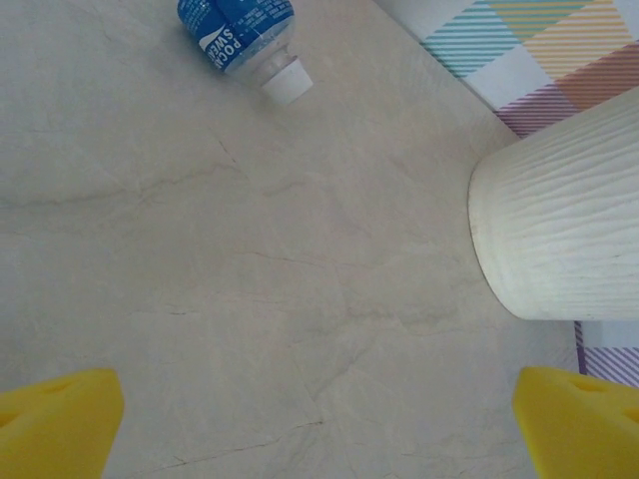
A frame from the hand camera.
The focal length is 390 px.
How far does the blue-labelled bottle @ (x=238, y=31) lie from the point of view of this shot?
Roughly 237 mm.
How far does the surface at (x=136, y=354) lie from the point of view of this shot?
Roughly 206 mm.
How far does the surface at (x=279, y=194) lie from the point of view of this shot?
Roughly 288 mm.
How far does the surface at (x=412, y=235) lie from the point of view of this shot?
Roughly 380 mm.
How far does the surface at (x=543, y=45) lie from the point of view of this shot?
Roughly 464 mm.
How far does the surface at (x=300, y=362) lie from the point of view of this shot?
Roughly 269 mm.
